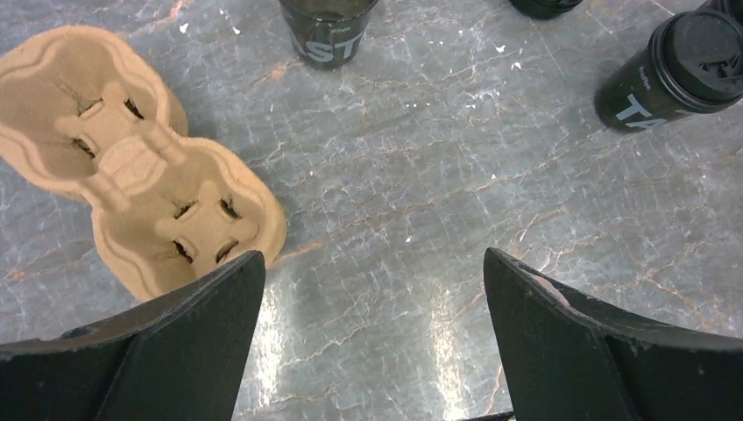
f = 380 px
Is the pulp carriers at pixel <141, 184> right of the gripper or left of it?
Left
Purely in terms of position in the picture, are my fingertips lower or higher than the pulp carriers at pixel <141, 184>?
Lower
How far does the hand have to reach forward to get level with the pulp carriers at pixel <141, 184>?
Approx. 9.1 centimetres
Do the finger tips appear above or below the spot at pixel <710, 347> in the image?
Above
